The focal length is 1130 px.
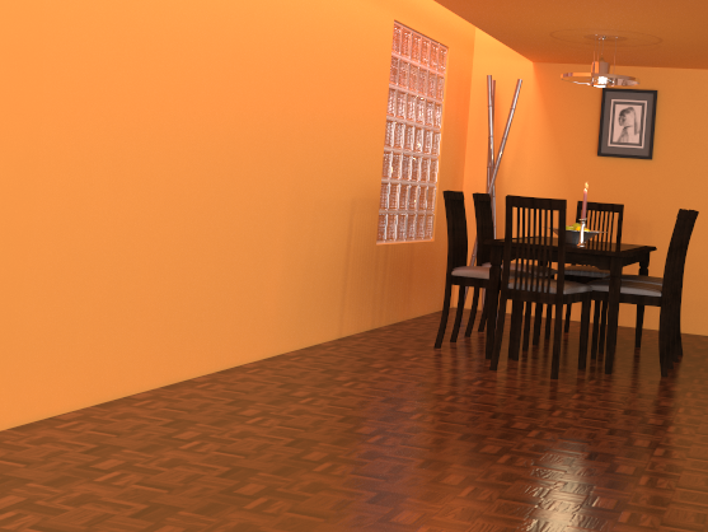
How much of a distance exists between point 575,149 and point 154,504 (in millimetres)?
5269

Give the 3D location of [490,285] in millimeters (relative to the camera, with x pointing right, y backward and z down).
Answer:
(660, -5455, 95)

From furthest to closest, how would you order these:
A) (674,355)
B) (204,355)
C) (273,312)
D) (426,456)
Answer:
(674,355) > (273,312) > (204,355) > (426,456)

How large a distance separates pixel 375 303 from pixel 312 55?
1675mm

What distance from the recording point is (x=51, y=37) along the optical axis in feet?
11.1

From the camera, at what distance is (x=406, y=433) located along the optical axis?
3717 mm

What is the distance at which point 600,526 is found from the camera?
2817 mm

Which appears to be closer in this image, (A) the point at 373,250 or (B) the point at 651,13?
(B) the point at 651,13

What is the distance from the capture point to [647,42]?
6.17 meters

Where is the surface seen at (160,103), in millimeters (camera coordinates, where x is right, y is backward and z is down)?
(-680, -3984, -572)

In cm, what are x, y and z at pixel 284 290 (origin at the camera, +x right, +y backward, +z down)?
(-31, -513, 11)

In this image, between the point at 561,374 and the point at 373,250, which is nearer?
the point at 561,374

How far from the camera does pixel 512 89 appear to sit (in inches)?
299

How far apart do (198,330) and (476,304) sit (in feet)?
7.30

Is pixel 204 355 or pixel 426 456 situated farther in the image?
pixel 204 355

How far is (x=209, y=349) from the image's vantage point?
4.52 metres

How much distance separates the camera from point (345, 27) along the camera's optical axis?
5481mm

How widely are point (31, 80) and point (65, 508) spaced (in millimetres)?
1294

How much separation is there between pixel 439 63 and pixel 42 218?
4041 mm

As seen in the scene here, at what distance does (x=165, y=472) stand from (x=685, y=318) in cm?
497

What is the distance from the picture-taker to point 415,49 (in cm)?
655

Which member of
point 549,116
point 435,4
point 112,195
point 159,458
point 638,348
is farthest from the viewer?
point 549,116

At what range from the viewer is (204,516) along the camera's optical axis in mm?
2688
